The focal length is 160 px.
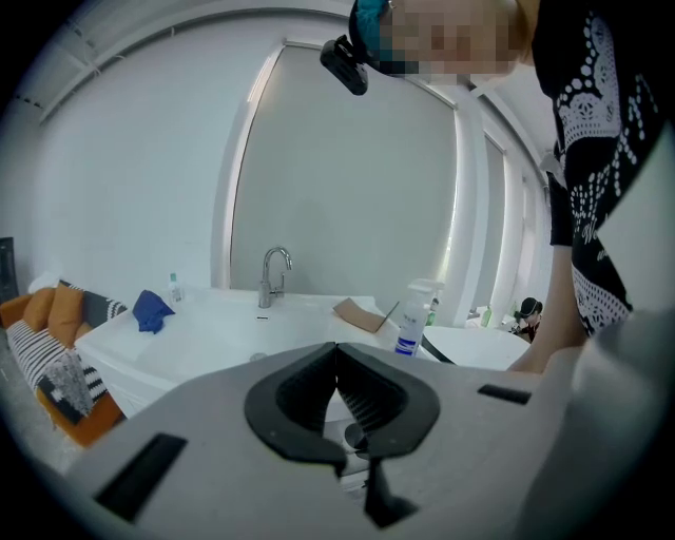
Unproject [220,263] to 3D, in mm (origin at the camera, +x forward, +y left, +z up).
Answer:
(706, 577, 22)

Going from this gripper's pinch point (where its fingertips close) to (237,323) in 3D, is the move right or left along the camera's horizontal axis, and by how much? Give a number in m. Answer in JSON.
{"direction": "left", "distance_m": 0.354}

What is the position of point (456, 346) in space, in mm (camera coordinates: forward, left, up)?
(568, -543, -354)

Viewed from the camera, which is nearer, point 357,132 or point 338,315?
point 338,315

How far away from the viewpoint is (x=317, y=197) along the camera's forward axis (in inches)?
32.60

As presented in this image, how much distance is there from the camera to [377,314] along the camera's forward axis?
60.2 cm

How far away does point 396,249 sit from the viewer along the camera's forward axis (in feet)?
3.38

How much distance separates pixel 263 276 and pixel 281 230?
0.32m

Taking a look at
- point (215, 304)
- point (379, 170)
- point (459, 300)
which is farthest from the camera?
point (459, 300)

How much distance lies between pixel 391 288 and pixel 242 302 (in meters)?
0.93

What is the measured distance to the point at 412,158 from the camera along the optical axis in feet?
3.03

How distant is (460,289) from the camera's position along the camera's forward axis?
1047 millimetres

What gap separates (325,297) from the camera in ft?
2.28

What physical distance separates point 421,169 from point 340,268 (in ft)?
3.04

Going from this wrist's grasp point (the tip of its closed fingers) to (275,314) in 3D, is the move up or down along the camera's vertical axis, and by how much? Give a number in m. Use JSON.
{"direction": "down", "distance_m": 0.131}

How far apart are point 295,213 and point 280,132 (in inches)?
18.88

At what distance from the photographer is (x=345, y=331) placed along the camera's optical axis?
529mm

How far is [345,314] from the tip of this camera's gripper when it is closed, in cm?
53.1

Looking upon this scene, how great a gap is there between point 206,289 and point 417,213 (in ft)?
4.34

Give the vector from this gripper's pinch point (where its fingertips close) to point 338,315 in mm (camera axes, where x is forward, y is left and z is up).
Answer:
(518, -5, -143)

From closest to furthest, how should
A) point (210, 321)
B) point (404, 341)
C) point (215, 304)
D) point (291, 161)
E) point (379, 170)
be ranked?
point (404, 341)
point (210, 321)
point (215, 304)
point (291, 161)
point (379, 170)

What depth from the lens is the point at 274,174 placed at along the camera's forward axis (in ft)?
2.44

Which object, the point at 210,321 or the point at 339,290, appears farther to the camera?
the point at 339,290

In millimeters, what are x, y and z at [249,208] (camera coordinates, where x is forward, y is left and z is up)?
(746, 446, 311)

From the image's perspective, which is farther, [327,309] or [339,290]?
[339,290]

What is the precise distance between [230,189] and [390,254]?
1.03 metres

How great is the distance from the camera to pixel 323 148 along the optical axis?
77.1 cm
